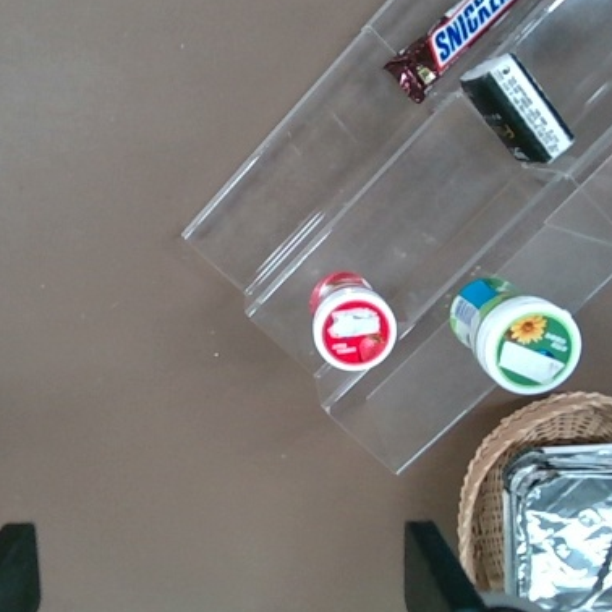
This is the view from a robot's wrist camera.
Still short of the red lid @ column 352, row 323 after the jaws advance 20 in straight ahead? no
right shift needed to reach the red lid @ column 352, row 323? yes
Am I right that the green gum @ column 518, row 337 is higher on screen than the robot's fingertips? yes
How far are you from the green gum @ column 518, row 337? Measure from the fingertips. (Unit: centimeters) 25.0 cm
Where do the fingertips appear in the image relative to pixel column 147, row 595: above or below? above
